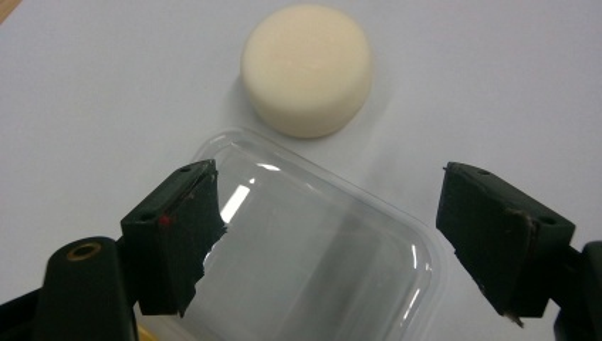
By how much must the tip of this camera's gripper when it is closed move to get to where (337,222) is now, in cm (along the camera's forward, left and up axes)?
(4.6, -0.9, -1.9)

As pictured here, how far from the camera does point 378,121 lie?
171 mm

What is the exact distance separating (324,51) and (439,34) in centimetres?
8.3

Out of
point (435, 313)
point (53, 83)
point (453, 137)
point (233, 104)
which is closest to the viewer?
point (435, 313)

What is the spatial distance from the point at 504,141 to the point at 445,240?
62 millimetres

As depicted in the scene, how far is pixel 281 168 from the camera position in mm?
171

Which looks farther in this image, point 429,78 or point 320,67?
point 429,78

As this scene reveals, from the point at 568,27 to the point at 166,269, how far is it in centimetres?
23.3

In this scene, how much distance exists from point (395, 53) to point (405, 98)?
0.100 ft

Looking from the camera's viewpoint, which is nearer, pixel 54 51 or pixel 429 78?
pixel 429 78

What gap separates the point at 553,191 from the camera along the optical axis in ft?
0.491

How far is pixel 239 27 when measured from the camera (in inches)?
7.94

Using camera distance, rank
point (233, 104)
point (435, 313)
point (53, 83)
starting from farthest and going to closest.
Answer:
1. point (53, 83)
2. point (233, 104)
3. point (435, 313)

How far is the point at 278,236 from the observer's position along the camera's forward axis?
0.161 metres

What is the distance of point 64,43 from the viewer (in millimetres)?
219

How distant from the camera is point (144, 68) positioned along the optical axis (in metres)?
0.203

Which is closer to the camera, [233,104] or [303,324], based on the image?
[303,324]

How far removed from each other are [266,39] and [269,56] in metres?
0.010

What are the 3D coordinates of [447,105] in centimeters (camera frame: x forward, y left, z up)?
(16.8, -8.0, 3.6)

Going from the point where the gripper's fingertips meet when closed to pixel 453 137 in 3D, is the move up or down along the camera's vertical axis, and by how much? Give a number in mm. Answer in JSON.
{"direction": "up", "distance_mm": 25}

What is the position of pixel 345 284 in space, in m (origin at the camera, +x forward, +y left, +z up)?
(0.150, -0.022, -0.056)

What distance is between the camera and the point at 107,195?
0.181 metres

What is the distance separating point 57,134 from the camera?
0.198m

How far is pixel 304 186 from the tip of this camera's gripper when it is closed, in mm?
54

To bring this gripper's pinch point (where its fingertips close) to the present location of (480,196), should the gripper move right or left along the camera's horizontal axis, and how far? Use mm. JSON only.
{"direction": "right", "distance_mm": 36}

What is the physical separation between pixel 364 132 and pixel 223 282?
0.109 metres

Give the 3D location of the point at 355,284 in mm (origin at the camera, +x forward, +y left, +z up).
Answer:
(150, -27, -56)
